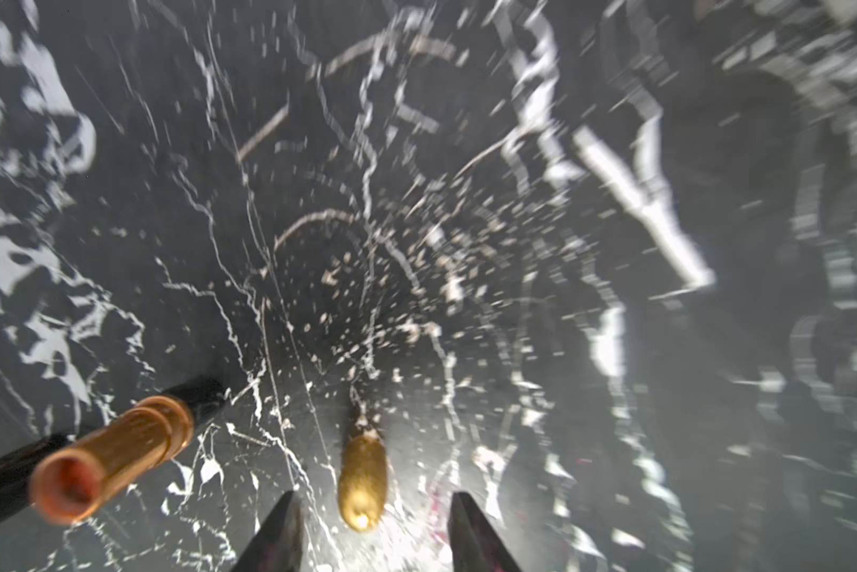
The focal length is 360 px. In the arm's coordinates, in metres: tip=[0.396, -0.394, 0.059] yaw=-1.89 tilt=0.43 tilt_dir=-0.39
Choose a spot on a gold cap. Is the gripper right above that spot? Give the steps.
Gold cap: pixel (363, 486)
Spot straight below the gripper: (377, 446)
Offset right in the picture ≈ -0.005 m
Offset up in the picture ≈ -0.004 m
Picture right, in the arm's axes = (cos(yaw), sin(yaw)) = (cos(-1.89), sin(-1.89)) = (-0.314, -0.949)
Picture up, in the arm's axes = (-sin(yaw), cos(yaw)) = (0.949, -0.314)
Move = offset right × picture right + offset up × picture up = -0.005 × (-0.314, -0.949) + (-0.004) × (0.949, -0.314) = (-0.002, 0.006) m
Target = tip + move = (0.396, -0.394) + (-0.002, 0.006) = (0.394, -0.388) m
Distance to move = √((-0.002)² + 0.006²) = 0.006 m
Lined up (within 0.02 m)? 0.006 < 0.02, so yes
